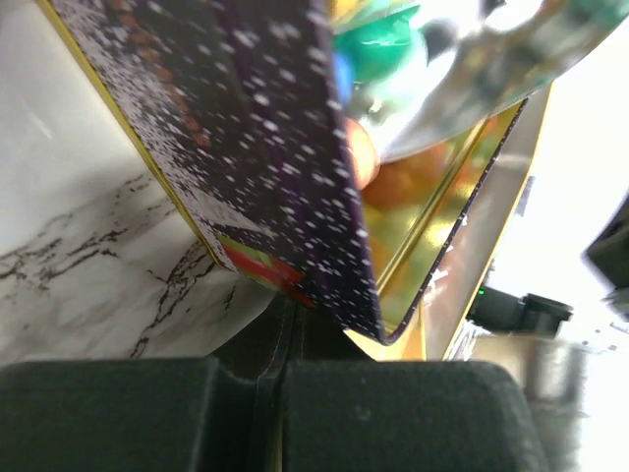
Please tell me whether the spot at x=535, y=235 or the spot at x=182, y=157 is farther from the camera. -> It would be the spot at x=535, y=235.
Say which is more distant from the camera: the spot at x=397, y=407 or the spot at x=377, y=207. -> I'd go with the spot at x=377, y=207.
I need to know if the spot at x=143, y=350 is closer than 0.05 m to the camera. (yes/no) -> No
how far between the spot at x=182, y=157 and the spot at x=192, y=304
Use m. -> About 0.051 m.
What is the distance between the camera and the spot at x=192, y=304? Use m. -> About 0.111 m.
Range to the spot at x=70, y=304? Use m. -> The depth is 0.081 m.
